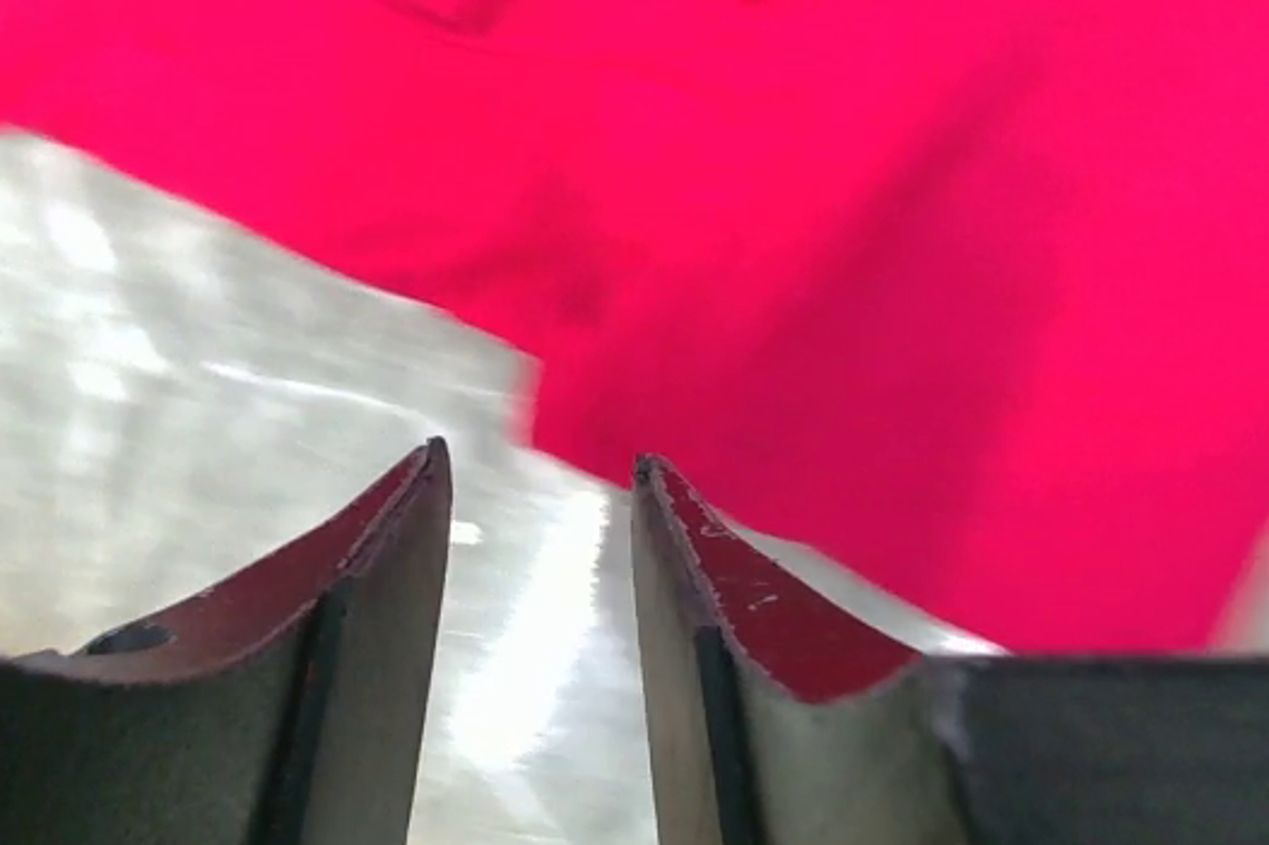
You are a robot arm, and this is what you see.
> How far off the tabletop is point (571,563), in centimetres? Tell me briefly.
Its height is 0.0 cm.
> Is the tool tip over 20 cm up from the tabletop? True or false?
false
